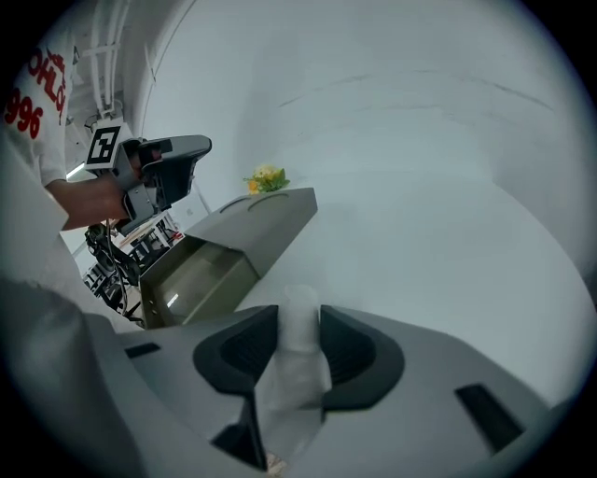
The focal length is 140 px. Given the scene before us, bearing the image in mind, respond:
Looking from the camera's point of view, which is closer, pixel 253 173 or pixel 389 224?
pixel 389 224

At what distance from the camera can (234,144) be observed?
1.954 ft

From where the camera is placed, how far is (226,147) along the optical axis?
24.71 inches

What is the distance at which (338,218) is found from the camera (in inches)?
10.35

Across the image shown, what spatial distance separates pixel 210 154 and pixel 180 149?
0.786 metres

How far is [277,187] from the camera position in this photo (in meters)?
0.488

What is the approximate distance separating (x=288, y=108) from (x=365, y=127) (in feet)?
0.901

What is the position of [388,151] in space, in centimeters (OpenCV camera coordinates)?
(27.1, -26.3, 35.2)

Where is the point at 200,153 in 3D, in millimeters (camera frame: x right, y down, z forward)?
(-153, -128, 171)

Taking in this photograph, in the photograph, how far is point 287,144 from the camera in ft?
1.617

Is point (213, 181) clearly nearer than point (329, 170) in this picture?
No

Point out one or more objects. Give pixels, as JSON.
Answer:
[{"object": "white counter", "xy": [448, 244]}, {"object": "open drawer", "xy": [191, 275]}]

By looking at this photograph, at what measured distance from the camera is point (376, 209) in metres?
0.251

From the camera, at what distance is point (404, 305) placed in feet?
0.379

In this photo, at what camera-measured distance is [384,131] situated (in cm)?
32.0

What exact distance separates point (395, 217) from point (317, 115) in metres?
0.417

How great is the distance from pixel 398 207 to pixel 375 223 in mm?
70
